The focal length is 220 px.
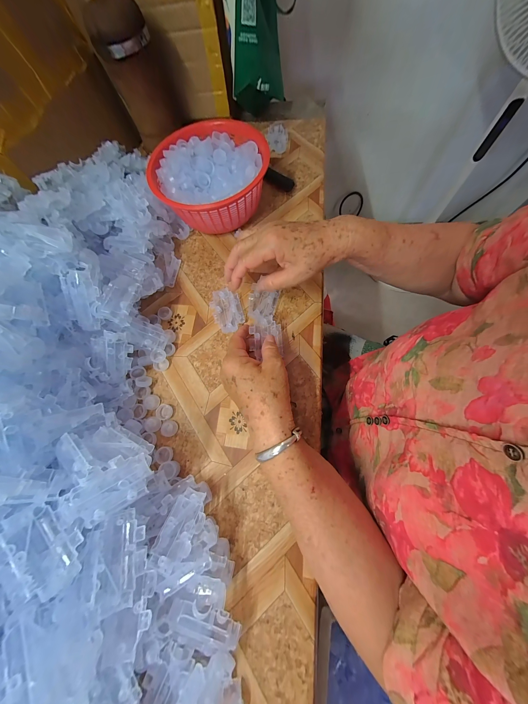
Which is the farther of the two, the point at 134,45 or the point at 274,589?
the point at 134,45

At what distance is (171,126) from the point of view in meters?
0.464

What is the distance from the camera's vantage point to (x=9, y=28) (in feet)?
0.961

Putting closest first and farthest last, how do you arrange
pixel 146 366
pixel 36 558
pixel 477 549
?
pixel 477 549 → pixel 36 558 → pixel 146 366

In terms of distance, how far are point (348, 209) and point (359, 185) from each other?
12.2cm

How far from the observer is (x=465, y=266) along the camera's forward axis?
275 millimetres

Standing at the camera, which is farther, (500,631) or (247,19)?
(247,19)

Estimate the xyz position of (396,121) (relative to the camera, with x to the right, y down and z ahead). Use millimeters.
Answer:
(617, -1068, 1043)

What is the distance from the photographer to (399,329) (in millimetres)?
1148

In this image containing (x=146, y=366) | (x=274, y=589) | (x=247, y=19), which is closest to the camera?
(x=274, y=589)

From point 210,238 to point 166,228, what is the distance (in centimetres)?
7.2

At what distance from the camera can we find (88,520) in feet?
0.642

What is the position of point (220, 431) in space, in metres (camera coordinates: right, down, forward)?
(-0.057, 0.105, 0.297)

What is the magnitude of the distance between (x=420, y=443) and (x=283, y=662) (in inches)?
10.12

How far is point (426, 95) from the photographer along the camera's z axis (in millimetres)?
1015

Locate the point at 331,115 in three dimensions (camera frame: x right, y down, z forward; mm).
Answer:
(302, -1053, 998)

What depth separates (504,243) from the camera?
0.221m

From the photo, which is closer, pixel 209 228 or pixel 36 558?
pixel 36 558

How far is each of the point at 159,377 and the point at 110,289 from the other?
5.28 inches

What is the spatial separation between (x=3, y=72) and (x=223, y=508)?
630 mm

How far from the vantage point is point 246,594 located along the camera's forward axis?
0.800 feet

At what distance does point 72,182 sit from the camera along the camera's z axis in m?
0.356

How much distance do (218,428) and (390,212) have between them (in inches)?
60.69
